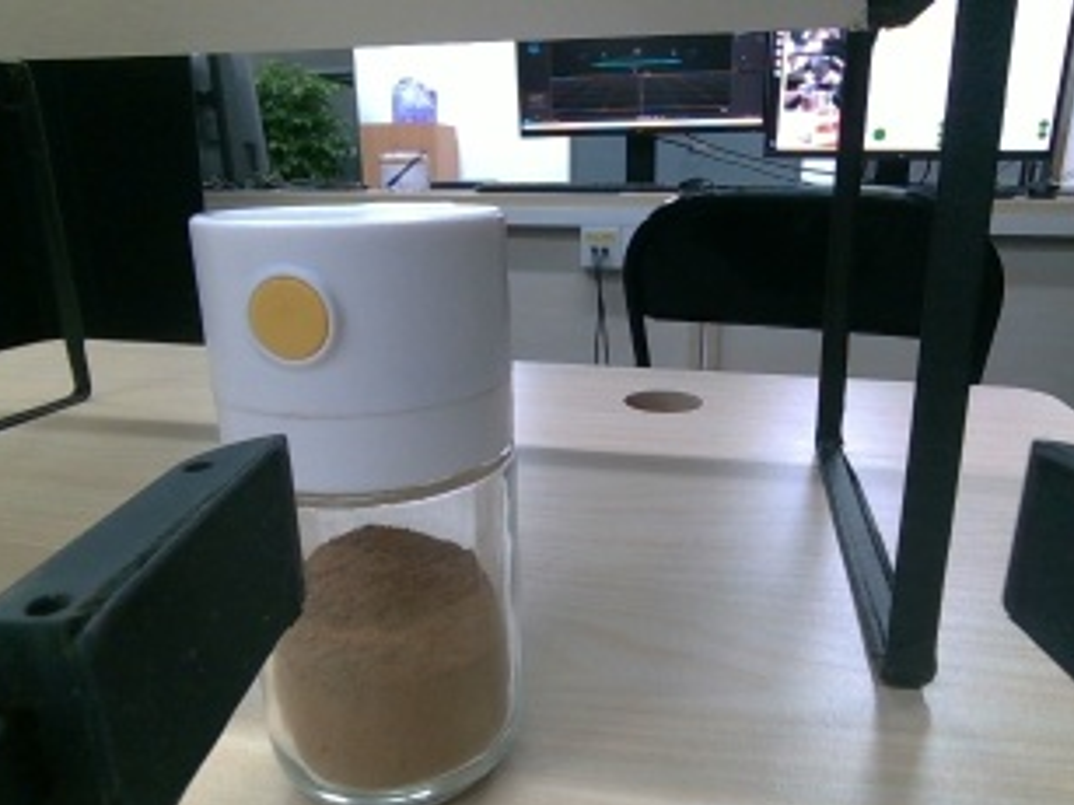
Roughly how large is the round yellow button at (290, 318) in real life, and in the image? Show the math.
Actual size ≈ 1.4 cm
Edges: (258, 287), (320, 348)
Size in pixels = √((320 − 258)² + (348 − 287)²) = 87 px
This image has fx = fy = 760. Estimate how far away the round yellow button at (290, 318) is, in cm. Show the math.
Distance from the camera = focal length × actual size ÷ size in pixels = 760 × 1.4 ÷ 87 = 12.2 cm
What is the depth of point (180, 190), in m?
1.39
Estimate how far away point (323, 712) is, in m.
0.15
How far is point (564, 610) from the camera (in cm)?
25.2
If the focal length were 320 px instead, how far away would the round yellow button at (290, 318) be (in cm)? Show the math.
Distance from the camera = focal length × actual size ÷ size in pixels = 320 × 1.4 ÷ 87 = 5.1 cm
